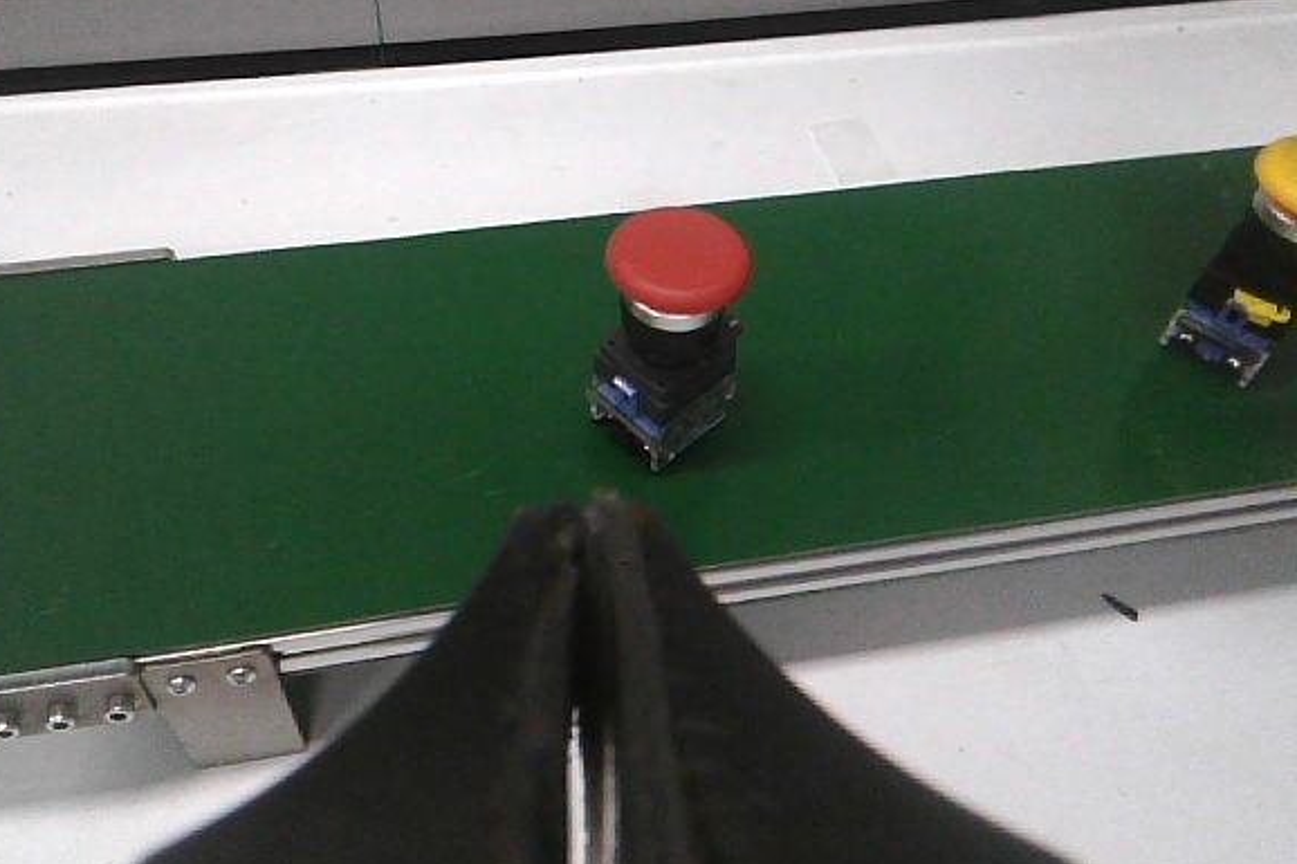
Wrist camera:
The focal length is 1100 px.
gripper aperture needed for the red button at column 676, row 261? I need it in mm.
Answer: 38
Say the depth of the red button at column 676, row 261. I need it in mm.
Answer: 290
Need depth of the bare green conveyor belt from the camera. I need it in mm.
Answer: 334
